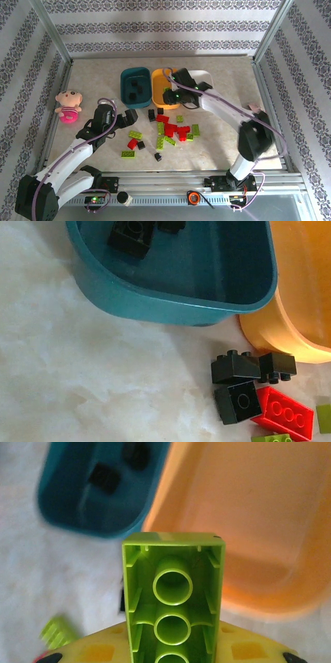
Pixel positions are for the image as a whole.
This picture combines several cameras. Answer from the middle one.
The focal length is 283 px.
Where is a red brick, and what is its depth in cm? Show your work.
Pixel: (283, 412)
Endpoints: (276, 431), (291, 398)
Span in pixels = √((291 - 276)² + (431 - 398)²) = 36 px
Physical span ≈ 3.6 cm
Distance = focal length · physical span / span in pixels = 283 · 3.6 / 36 = 28.3 cm
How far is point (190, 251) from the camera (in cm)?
27.9
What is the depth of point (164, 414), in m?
0.227
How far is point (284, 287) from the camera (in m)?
0.348
